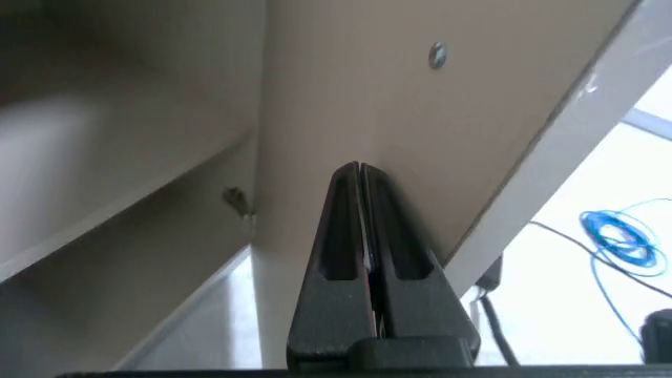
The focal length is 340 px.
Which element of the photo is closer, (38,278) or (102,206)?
(102,206)

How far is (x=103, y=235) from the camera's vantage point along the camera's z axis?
596 millimetres

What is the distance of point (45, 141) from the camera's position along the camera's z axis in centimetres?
36.1

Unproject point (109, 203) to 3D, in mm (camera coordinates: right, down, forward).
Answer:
(-218, 9, 328)

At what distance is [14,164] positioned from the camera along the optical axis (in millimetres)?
328

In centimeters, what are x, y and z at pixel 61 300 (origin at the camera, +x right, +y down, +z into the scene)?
(-41.2, 16.1, 50.8)

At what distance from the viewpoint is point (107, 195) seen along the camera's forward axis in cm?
33.3

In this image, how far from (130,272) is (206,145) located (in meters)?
0.288

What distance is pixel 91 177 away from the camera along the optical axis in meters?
0.344

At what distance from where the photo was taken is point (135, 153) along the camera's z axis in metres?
0.386

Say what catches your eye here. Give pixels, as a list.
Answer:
- cabinet door (420, 116)

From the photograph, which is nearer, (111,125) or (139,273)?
(111,125)

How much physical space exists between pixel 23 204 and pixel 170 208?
36.6cm

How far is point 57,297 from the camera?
0.510 metres

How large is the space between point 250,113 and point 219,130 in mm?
57

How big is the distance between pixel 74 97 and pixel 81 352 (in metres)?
0.345

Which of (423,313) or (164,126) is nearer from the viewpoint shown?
(423,313)

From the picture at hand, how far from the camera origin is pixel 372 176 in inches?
4.87
